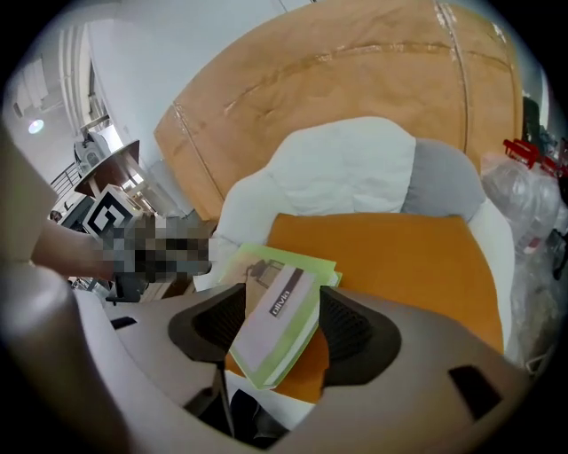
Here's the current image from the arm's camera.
How far off is the surface at column 240, row 286 from whoever took this picture in cm? Return JSON.
=> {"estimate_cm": 8.6}
the surface at column 340, row 112 further from lens than the surface at column 366, row 300
Return JSON.
=> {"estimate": true}
Distance of the surface at column 324, row 105 from the lens in cm? Return JSON.
=> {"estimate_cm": 35.5}
In this picture, how far from the camera is the surface at column 222, row 226 in cm? Return JSON.
=> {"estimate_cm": 38.5}
